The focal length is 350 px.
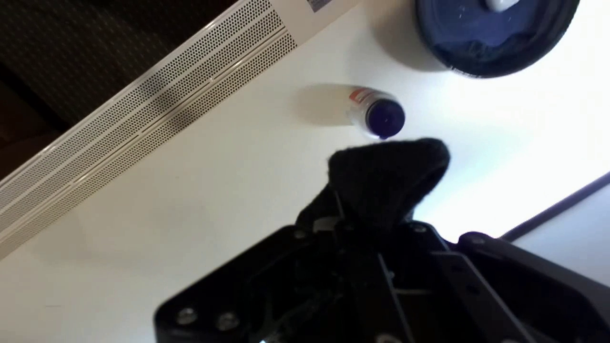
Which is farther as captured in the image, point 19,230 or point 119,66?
point 119,66

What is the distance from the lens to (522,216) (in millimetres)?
549

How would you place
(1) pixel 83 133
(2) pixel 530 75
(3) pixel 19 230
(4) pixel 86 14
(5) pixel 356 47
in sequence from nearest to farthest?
(5) pixel 356 47
(2) pixel 530 75
(1) pixel 83 133
(3) pixel 19 230
(4) pixel 86 14

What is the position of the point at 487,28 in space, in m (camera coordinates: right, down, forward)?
(0.222, -0.177, 0.427)

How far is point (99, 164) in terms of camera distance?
0.617 m

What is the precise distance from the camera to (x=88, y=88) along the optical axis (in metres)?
1.123

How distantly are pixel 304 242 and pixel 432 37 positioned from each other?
0.366 metres

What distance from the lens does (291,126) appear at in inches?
18.11

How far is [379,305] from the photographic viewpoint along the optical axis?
80 mm

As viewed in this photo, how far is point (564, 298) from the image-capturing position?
96 mm

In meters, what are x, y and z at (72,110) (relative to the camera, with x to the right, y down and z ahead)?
(-0.760, -0.204, 1.138)

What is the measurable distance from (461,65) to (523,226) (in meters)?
0.309

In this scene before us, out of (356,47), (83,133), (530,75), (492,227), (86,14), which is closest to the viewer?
(356,47)

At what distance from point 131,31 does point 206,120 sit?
84.9 centimetres

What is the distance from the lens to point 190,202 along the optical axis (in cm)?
48.2

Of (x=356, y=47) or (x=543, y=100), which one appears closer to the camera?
(x=356, y=47)

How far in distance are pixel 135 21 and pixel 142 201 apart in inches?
33.30

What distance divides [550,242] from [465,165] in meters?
0.220

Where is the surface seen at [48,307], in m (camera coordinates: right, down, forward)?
(-0.382, 0.200, 0.520)

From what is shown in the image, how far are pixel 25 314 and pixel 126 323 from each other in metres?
0.142

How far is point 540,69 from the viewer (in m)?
0.469

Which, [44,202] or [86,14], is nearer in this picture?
[44,202]

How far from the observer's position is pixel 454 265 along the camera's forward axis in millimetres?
99
